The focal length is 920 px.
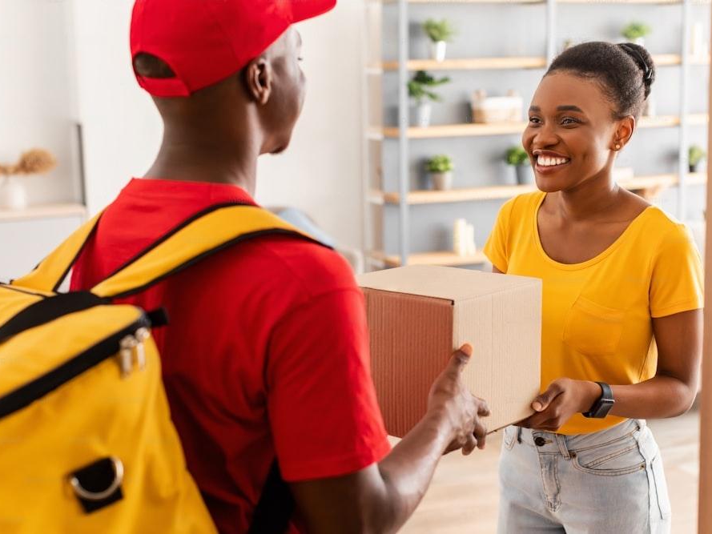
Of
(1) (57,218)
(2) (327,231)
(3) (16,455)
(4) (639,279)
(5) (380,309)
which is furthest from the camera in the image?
(2) (327,231)

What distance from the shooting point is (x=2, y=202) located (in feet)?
14.5

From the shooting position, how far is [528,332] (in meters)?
1.27

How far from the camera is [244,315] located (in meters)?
0.81

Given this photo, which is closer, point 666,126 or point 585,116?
point 585,116

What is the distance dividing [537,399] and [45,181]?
395 centimetres

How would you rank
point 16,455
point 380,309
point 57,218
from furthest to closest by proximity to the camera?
1. point 57,218
2. point 380,309
3. point 16,455

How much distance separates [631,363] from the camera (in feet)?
4.83

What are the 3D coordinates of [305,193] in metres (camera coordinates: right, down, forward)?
(-0.29, -0.42, 5.26)

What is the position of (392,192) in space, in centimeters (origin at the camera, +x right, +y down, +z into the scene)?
(20, -41, 509)

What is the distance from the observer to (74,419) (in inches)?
28.8

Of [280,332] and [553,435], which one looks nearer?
[280,332]

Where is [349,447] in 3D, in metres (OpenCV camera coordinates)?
(-0.01, 0.16, 0.81)

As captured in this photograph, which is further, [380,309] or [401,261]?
[401,261]

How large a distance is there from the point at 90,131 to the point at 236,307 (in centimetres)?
409

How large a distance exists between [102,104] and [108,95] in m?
0.05

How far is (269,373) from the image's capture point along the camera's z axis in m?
0.82

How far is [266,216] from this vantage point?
84cm

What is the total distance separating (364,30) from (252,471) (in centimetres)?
456

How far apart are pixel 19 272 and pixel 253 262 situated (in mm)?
3777

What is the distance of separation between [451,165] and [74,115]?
2.03m

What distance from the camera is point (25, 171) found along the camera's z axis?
444 cm

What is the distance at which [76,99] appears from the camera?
465 centimetres
